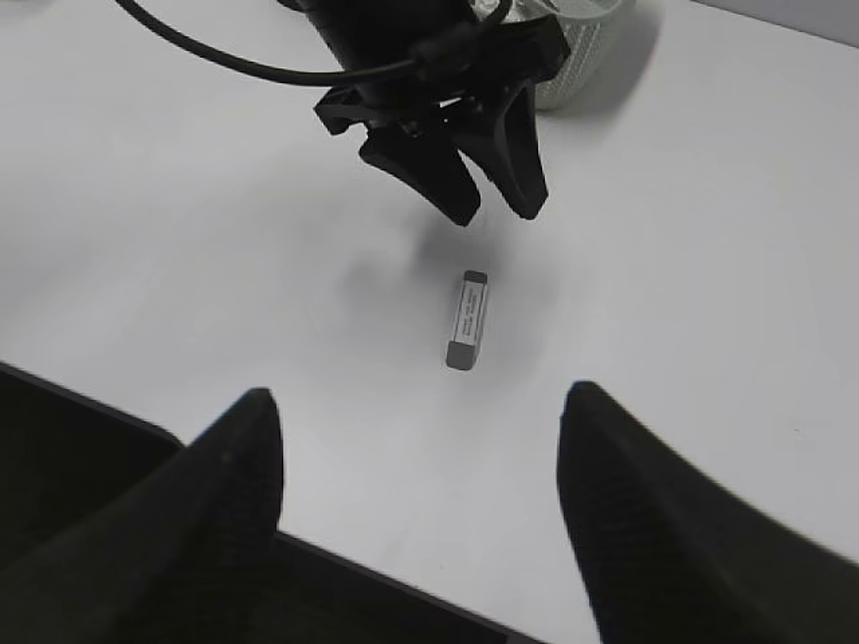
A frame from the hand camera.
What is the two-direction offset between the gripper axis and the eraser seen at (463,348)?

Right 1.0 in, then down 4.3 in

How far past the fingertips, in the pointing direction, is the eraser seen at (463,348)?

Roughly 9.1 in

